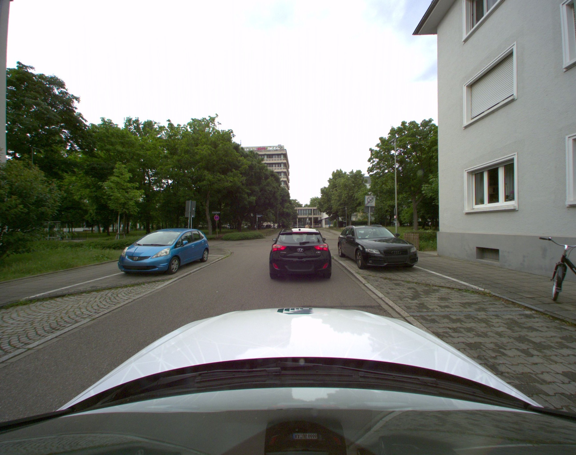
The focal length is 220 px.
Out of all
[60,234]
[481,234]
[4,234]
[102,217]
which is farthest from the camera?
[102,217]

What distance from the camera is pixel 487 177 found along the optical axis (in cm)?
888

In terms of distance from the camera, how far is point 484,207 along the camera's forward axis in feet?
24.2

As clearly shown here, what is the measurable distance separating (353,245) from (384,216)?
4901 centimetres

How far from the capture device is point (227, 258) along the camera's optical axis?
11052mm

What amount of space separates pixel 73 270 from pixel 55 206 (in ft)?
8.87

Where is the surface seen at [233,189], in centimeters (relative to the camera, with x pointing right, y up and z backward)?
(-773, 478, -2848)

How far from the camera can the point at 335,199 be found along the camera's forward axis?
47361mm

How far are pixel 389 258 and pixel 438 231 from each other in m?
4.51

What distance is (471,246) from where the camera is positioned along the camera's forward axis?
7630 millimetres

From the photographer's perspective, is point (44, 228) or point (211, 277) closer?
point (211, 277)

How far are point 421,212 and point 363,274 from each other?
31.3 m

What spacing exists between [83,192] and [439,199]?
37.5 m

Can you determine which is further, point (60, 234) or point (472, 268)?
point (60, 234)

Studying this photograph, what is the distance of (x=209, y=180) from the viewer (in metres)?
23.5

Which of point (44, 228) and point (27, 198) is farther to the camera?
point (44, 228)

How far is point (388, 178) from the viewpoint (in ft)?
80.1

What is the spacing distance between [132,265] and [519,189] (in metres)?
11.6

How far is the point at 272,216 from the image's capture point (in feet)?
168

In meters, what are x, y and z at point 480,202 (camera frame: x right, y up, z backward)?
(6.72, 0.85, -7.67)

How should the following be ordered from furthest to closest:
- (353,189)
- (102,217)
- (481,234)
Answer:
1. (353,189)
2. (102,217)
3. (481,234)

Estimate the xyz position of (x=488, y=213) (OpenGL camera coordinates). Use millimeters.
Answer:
(6379, 408, -6985)

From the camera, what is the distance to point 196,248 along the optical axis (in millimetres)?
8922
